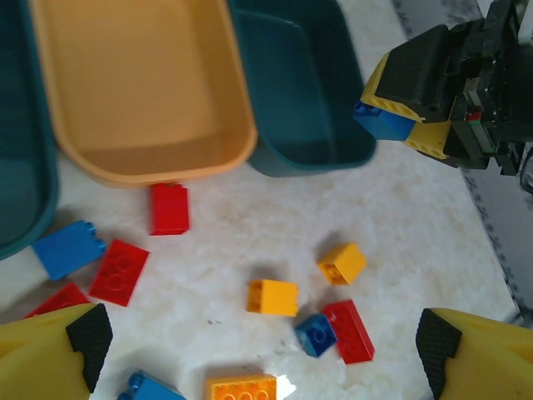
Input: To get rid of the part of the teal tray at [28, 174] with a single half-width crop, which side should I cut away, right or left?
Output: left
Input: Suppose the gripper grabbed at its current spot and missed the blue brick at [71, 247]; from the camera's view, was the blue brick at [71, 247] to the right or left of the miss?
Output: left
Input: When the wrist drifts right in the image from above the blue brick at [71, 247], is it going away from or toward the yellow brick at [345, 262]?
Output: toward
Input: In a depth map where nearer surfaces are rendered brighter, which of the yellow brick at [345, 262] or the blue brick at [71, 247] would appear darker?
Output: the yellow brick
